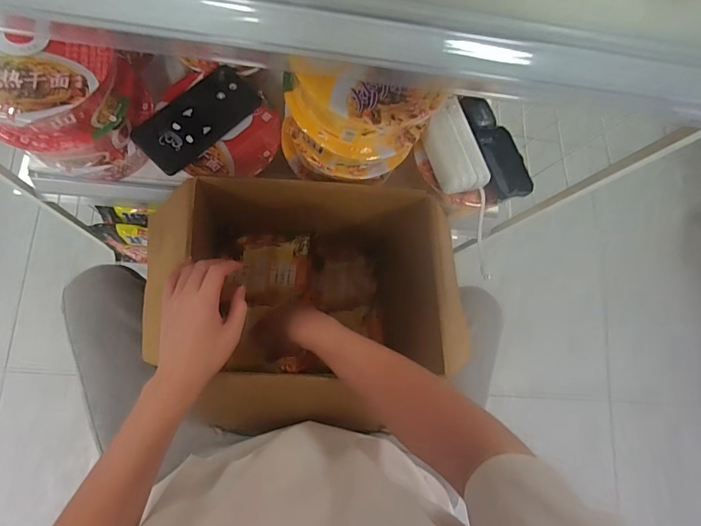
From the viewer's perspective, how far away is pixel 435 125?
1.793 ft

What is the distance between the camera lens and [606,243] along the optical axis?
134.4 cm

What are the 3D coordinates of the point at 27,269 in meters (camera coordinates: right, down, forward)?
(-0.815, 0.016, 0.949)

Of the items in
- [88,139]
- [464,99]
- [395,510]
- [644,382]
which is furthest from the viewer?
[644,382]

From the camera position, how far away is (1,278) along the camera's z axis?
0.941 meters

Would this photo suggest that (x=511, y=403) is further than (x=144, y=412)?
Yes

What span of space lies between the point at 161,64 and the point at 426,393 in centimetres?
60.6

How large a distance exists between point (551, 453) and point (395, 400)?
1.198 metres

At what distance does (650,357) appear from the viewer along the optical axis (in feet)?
4.519

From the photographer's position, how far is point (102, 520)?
0.997 feet

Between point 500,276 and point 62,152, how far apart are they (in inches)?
43.50

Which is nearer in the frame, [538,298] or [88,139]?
[88,139]

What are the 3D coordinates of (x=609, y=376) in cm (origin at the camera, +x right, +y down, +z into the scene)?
(76.7, 33.7, 124.6)

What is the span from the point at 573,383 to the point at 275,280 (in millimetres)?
1117

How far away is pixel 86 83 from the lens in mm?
366

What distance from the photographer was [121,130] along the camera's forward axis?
1.521ft

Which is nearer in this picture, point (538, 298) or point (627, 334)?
point (627, 334)

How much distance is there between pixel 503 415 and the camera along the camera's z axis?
46.44 inches

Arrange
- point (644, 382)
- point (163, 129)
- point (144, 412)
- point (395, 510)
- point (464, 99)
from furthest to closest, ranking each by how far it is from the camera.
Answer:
point (644, 382) > point (464, 99) > point (163, 129) > point (144, 412) > point (395, 510)

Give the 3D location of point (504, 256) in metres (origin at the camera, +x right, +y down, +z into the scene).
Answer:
(0.443, -0.018, 1.192)

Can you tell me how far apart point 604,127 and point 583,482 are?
3.828ft

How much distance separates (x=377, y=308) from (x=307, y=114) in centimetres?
38.1

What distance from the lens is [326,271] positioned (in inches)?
28.25
